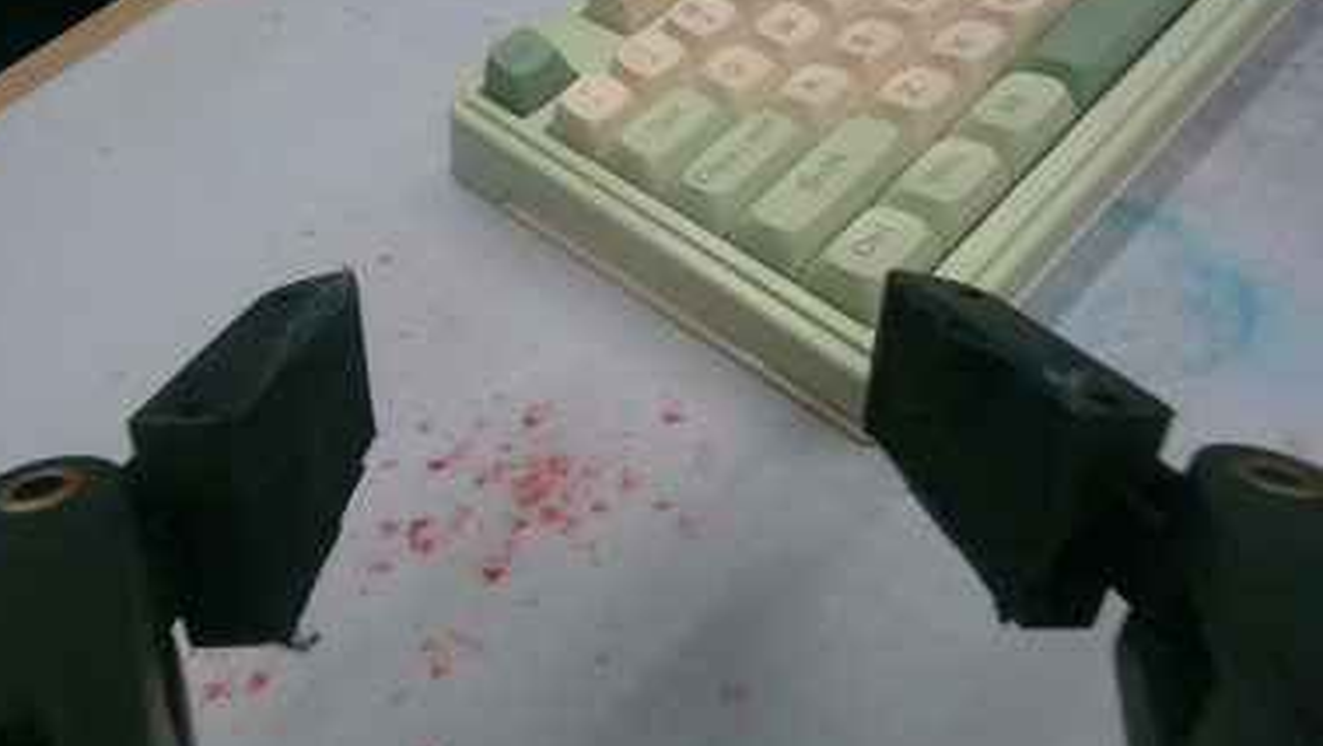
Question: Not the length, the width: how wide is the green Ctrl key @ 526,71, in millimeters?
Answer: 19 mm

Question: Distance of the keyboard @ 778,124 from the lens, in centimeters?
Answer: 16.6 cm

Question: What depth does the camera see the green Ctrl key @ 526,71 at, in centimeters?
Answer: 18.8 cm

